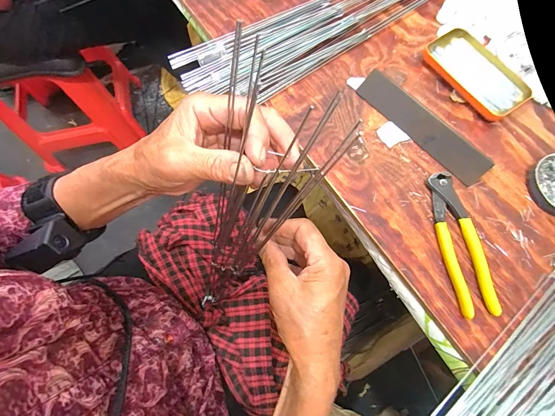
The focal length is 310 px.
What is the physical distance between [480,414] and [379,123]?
1.132 ft

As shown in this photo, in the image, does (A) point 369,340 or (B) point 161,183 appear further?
(A) point 369,340

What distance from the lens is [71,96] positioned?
93.8 cm

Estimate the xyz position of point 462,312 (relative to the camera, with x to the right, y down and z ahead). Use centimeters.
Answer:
(20.1, 11.4, 33.8)

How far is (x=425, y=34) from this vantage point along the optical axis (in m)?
0.47

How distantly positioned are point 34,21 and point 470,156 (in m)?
0.91

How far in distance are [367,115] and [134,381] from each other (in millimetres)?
403

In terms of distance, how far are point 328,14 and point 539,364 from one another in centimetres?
51.5

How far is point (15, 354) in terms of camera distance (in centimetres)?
18.0

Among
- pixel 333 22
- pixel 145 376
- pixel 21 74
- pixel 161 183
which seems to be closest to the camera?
pixel 161 183

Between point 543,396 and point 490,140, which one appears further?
point 490,140

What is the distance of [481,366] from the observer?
1.065 ft

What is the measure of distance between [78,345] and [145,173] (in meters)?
0.14

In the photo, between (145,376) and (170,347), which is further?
(170,347)

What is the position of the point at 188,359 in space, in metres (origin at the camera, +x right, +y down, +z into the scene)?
(-0.106, 0.180, 0.371)

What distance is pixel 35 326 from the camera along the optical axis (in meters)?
0.20

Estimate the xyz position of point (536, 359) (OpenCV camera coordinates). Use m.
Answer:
(0.268, 0.157, 0.322)

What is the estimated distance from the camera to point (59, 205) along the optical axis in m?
0.29

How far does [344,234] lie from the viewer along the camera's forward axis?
1042mm

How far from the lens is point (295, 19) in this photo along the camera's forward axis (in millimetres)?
463

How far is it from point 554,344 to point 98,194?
1.574 feet

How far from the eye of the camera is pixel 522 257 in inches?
14.25

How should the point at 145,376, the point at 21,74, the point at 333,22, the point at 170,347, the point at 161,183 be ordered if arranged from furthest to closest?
1. the point at 21,74
2. the point at 333,22
3. the point at 170,347
4. the point at 145,376
5. the point at 161,183
